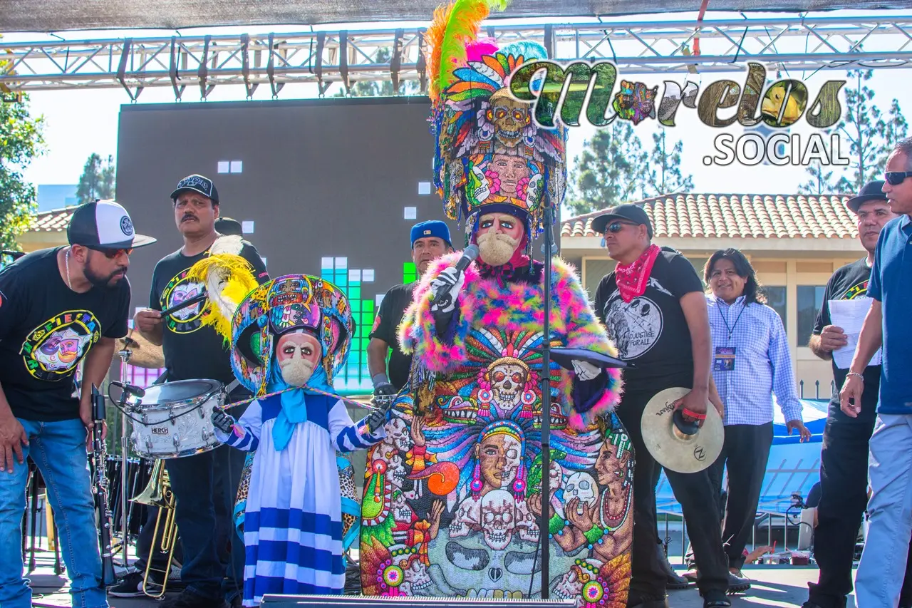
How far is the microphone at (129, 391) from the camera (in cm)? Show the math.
Edges: (110, 383), (145, 393)
Actual span parallel to the image plane: about 18.4 cm
Span in the image = sqrt((145 - 110)^2 + (393 - 383)^2) = 36 px
Focal length: about 960 px
Depth = focal length * actual span / span in the image = 960 * 18.4 / 36 = 490.7 cm
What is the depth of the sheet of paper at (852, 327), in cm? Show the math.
Edges: (863, 295), (870, 365)
Actual span parallel to the image plane: about 37.2 cm
Span in the image = sqrt((870 - 863)^2 + (365 - 295)^2) = 70 px
Depth = focal length * actual span / span in the image = 960 * 37.2 / 70 = 510.2 cm
